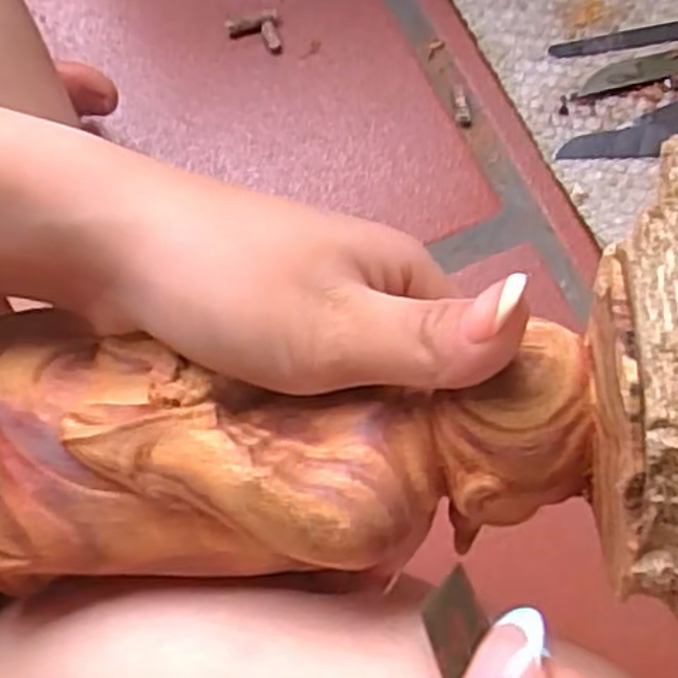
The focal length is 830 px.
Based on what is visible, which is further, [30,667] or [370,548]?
[30,667]

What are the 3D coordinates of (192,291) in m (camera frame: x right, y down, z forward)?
(-0.033, -0.011, 0.189)

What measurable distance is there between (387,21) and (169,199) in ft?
1.077

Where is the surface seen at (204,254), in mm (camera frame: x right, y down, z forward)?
(-30, -19, 190)

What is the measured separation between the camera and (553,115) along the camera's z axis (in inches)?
18.19

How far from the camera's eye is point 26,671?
0.217 m

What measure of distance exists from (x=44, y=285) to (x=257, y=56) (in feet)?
0.993

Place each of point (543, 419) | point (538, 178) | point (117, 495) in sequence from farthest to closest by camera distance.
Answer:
point (538, 178)
point (117, 495)
point (543, 419)

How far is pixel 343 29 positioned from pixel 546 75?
120mm

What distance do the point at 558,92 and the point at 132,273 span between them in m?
0.348

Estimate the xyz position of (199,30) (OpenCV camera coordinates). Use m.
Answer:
(-0.078, -0.174, 0.473)

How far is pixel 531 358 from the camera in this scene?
17.8cm

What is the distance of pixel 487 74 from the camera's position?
1.552 ft

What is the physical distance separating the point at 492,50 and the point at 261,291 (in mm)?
345

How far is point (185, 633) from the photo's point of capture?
21.0cm

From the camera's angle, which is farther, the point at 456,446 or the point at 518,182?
the point at 518,182

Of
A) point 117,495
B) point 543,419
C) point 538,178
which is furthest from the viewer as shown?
point 538,178

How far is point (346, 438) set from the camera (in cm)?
19.7

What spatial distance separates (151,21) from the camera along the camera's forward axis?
47.4 cm

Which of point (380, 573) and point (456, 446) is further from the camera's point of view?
point (380, 573)

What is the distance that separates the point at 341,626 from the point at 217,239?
0.100m

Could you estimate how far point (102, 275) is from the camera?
0.647ft

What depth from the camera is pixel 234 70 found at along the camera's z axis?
18.48 inches
